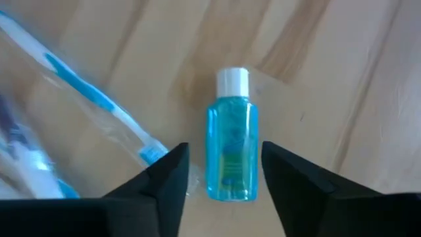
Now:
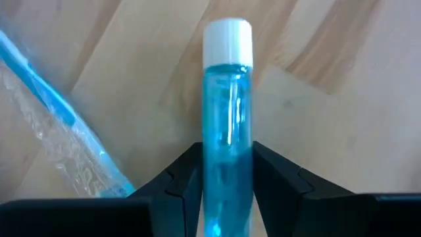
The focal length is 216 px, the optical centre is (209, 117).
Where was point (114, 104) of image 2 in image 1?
[140, 94]
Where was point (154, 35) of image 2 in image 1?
[166, 47]
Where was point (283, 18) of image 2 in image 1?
[254, 33]
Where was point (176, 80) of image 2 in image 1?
[182, 77]
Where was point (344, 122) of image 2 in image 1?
[297, 102]
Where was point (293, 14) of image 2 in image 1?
[260, 29]
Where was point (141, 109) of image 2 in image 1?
[159, 97]
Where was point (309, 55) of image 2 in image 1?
[272, 57]
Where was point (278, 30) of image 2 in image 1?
[250, 41]
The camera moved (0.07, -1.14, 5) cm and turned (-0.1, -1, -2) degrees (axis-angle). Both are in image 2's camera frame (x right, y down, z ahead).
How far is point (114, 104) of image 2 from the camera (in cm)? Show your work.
Match in image 1: (140, 94)
Lens distortion: small
Corrected for the turn = (140, 94) rotated by (0.1, 1, 2) degrees = (145, 91)
Parallax in x = 145 - 114 = 31 px
Pixels from centre = 145 - 209 = -64 px
Depth = (focal length × move right - pixels from centre × move ahead) / parallax = (216 × 0.07 - (-64) × 5) / 31 = (15.12 - (-320)) / 31 = 335.12 / 31 = 10.8 cm
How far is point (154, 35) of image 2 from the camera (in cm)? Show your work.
Match in image 1: (166, 47)
Lens distortion: small
Corrected for the turn = (166, 47) rotated by (0.1, 1, 2) degrees = (172, 45)
Parallax in x = 172 - 154 = 18 px
Pixels from centre = 172 - 209 = -37 px
Depth = (focal length × move right - pixels from centre × move ahead) / parallax = (216 × 0.07 - (-37) × 5) / 18 = (15.12 - (-185)) / 18 = 200.12 / 18 = 11.1 cm
